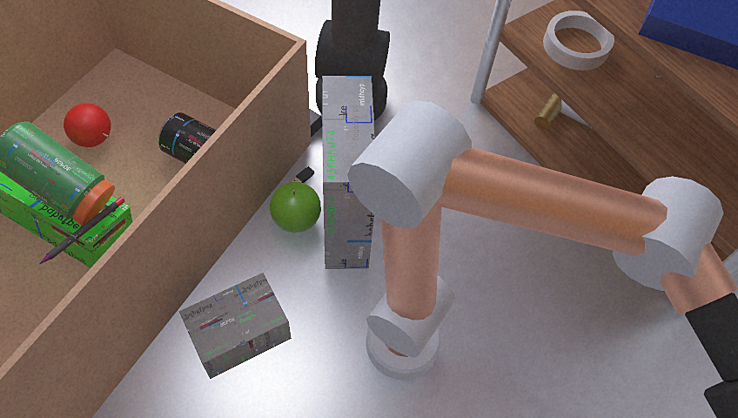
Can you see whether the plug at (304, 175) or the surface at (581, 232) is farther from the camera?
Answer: plug at (304, 175)
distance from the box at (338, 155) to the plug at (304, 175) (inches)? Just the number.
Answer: 9.8
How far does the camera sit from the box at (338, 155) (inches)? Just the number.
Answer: 29.9
